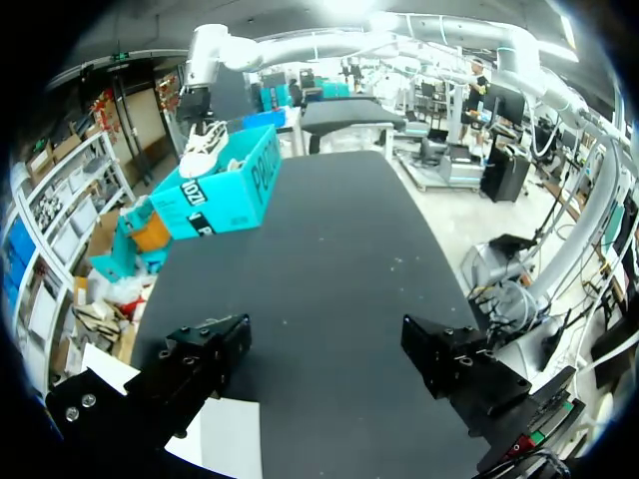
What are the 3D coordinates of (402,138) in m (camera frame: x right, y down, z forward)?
(1.187, -1.628, 2.773)

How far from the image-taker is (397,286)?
0.348m

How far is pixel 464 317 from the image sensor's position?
0.940 ft

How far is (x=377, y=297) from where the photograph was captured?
0.339 m

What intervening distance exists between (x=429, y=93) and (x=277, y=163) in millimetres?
3314

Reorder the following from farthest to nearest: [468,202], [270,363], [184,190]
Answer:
[468,202] → [184,190] → [270,363]

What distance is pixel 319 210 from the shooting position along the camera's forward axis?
1.707ft

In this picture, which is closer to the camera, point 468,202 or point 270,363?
point 270,363

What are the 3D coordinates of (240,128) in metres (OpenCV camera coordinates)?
(-0.611, -0.843, 1.268)

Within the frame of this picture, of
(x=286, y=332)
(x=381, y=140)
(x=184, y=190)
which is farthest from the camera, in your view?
(x=381, y=140)

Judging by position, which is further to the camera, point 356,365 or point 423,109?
point 423,109

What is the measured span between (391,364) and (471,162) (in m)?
2.121

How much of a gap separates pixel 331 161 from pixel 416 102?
136.83 inches

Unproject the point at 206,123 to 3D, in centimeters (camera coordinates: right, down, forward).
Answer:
(-34.1, -35.0, 46.1)

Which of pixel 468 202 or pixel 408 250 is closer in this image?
pixel 408 250

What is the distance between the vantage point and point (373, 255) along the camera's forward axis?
40.2cm

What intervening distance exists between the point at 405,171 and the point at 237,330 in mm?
2338

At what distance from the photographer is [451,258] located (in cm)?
123.8

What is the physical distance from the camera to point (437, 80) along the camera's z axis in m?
2.303

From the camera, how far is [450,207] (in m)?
1.611

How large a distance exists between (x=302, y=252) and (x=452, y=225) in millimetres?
1492

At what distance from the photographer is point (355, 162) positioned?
0.701 meters

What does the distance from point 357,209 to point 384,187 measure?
5.28 inches
